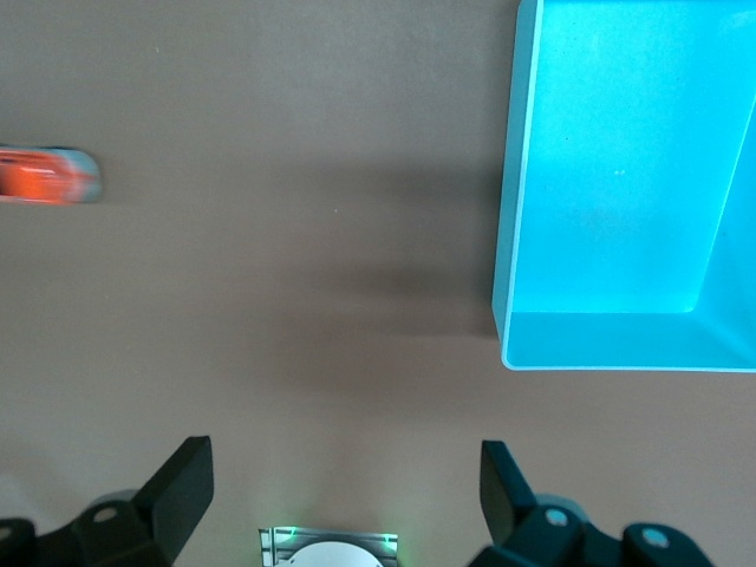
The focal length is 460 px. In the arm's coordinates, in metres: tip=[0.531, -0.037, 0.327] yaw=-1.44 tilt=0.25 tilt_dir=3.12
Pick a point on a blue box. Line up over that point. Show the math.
Blue box: pixel (626, 254)
Going straight down, the gripper lands at: (379, 228)
Error right in the picture ≈ 0.259 m
Error up in the picture ≈ -0.028 m
Picture right, in the arm's axes = (cos(yaw), sin(yaw)) = (cos(-1.44), sin(-1.44)) = (0.130, -0.991)
Picture up, in the arm's axes = (-sin(yaw), cos(yaw)) = (0.991, 0.130)
Move = error right * picture right + error up * picture up = 0.259 * (0.130, -0.991) + (-0.028) * (0.991, 0.130) = (0.006, -0.260) m
Goal = tip + move = (0.531, -0.037) + (0.006, -0.260) = (0.537, -0.297) m
Length of the move = sqrt(0.006^2 + (-0.260)^2) = 0.260 m
Already lined up (within 0.02 m)? 0.260 >= 0.02, so no
